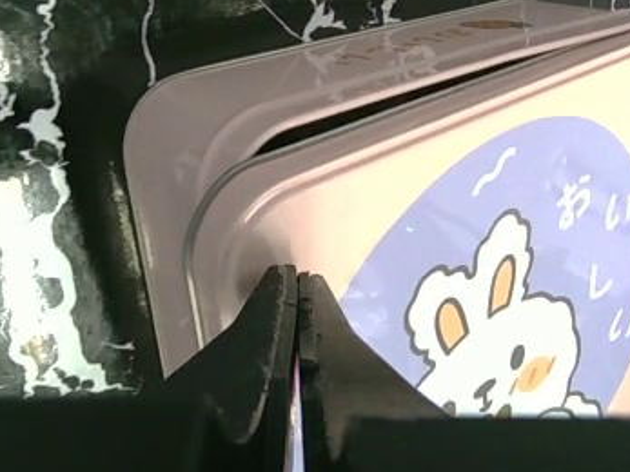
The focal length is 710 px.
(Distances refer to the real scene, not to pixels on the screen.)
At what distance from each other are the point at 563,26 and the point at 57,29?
0.150 m

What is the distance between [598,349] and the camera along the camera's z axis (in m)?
0.258

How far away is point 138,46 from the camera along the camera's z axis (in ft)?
0.613

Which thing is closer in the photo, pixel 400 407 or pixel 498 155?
pixel 400 407

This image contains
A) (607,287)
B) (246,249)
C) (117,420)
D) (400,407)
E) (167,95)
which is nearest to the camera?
(117,420)

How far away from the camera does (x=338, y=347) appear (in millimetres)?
98

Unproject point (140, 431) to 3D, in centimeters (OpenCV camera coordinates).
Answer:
(-0.8, 0.9, 3.3)

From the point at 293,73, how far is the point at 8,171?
3.06 inches

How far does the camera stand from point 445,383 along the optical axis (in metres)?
0.207

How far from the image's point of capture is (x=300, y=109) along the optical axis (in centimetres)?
16.1

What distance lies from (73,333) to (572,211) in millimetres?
154

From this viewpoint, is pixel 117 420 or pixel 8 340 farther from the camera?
pixel 8 340

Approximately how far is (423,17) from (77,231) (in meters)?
0.134

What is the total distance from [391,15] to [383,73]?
0.204 feet

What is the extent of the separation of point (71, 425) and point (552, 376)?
0.233 meters

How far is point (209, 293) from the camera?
0.151 metres

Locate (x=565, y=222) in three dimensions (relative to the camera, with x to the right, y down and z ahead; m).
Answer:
(0.077, -0.004, 0.218)

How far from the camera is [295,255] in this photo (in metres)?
0.154

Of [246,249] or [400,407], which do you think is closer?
[400,407]

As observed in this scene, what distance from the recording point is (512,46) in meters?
0.199

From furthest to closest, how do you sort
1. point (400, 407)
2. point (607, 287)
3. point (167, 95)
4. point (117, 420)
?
point (607, 287) > point (167, 95) > point (400, 407) > point (117, 420)

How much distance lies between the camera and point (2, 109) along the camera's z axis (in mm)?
173

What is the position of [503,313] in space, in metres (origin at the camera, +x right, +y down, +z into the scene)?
(0.056, 0.023, 0.214)
